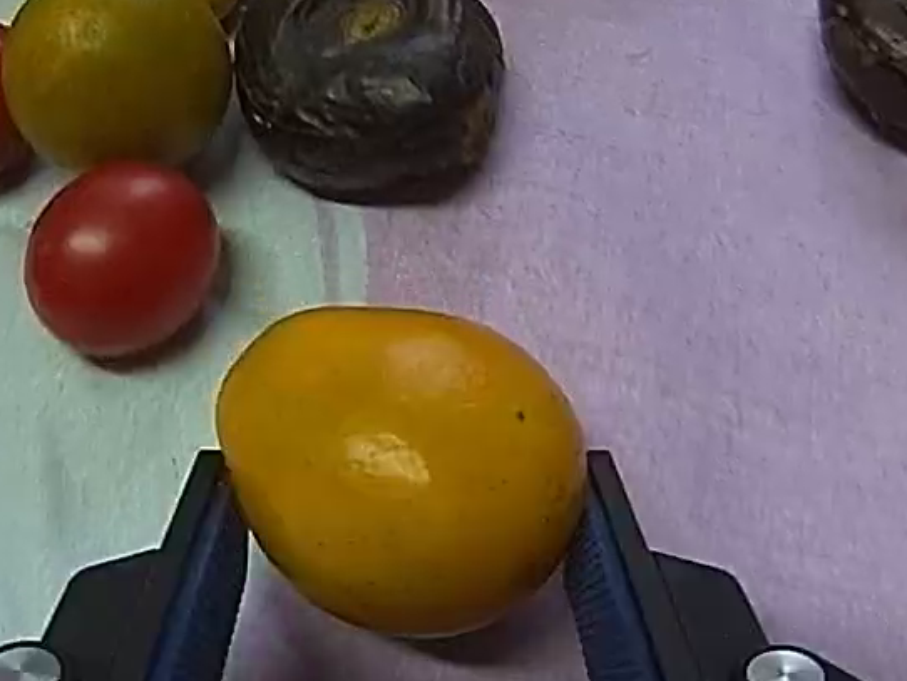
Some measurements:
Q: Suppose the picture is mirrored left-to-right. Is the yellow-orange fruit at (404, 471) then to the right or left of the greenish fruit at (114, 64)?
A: left
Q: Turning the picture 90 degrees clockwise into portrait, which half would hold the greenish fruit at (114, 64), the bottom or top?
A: top
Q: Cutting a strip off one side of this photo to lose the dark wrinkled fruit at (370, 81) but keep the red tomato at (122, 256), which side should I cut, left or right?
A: right
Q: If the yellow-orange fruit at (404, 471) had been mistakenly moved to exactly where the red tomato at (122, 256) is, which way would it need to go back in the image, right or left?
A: right
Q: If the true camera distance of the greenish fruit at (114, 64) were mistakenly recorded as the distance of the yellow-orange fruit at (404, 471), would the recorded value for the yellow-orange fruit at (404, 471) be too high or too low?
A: too high
